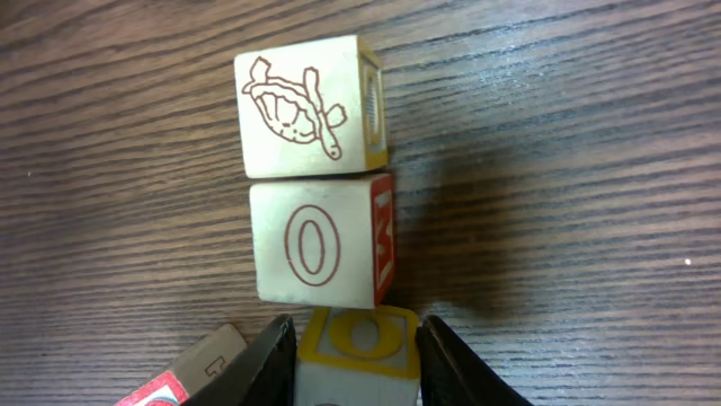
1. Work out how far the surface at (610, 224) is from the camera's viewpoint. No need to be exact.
10 cm
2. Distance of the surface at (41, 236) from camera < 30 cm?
Yes
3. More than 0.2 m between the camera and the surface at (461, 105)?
No
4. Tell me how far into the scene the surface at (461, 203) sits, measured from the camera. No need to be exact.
11 cm
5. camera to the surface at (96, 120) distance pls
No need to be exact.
13 cm
